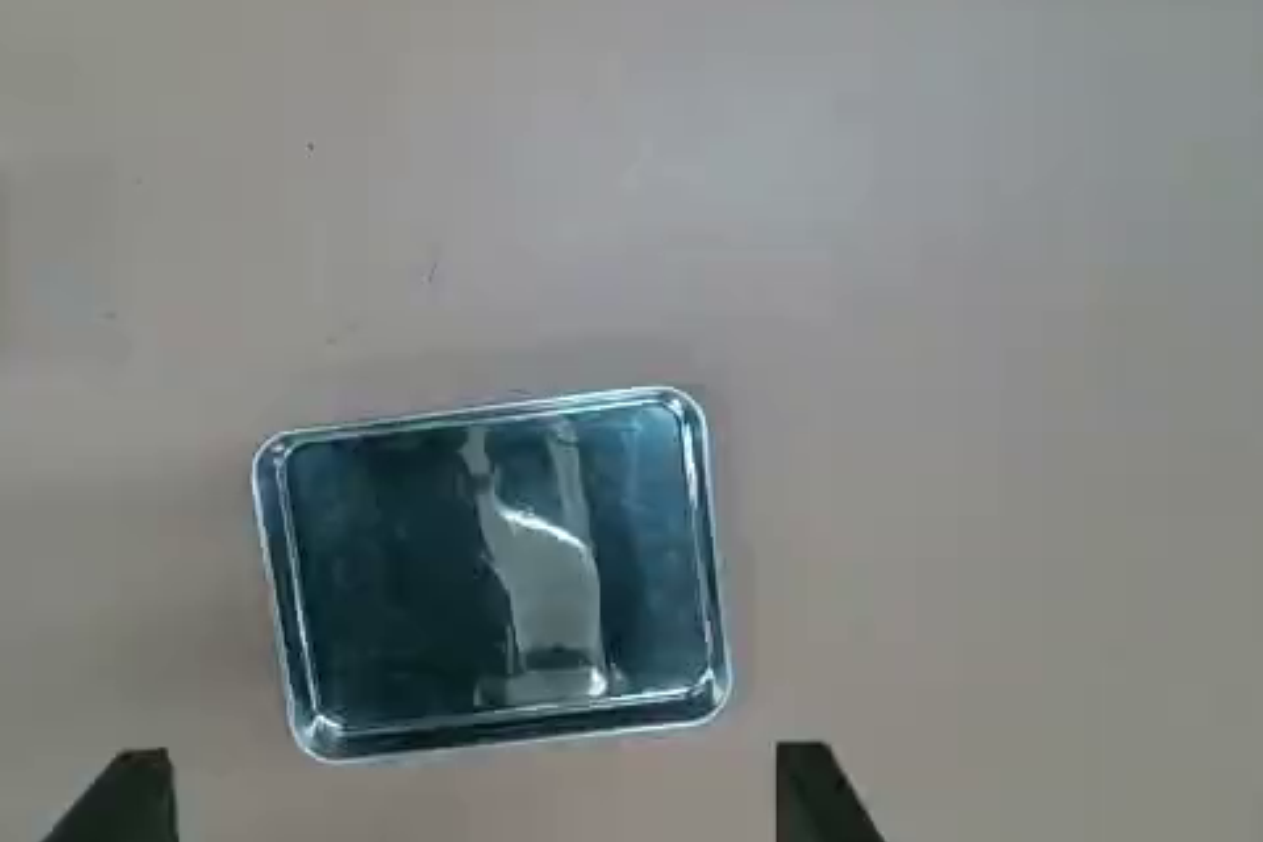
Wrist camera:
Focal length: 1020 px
Input: Would you mind estimating how wide the emptied metal tray is?
a) 0.565 m b) 0.263 m
Output: b
Input: i need the depth for the emptied metal tray
a) 2.022 m b) 3.692 m c) 0.607 m d) 1.108 m
Output: c
